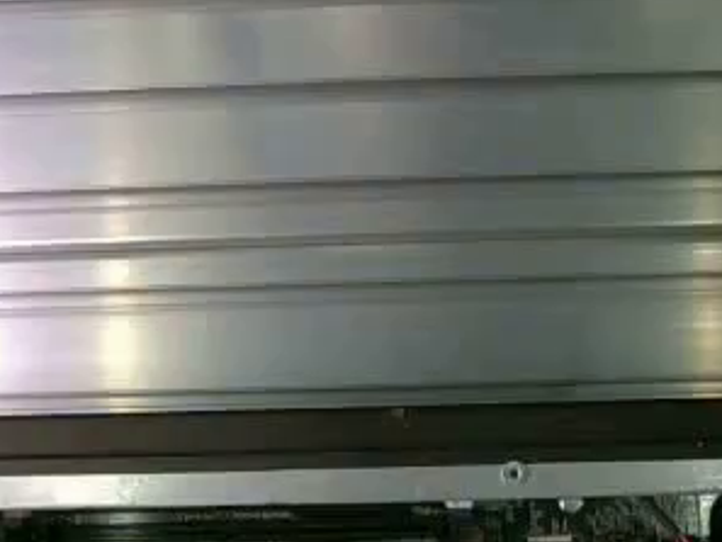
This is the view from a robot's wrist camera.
How much distance separates the camera from the point at 681,433, in centimetres? Roughly 18.5 centimeters.
Could you work out the distance between the point at 548,137 and the point at 681,433, in centimetres? Roughly 21.4 centimeters.
How far is the point at 195,166 from where the picture was taken, in centimetres? Roughly 38.3 centimeters.
Is the distance from the camera to the point at 548,137 greater than the distance to the point at 120,528? Yep.
Depth estimate for the point at 694,185, please. Give it in centimetres. Roughly 37.8 centimeters.
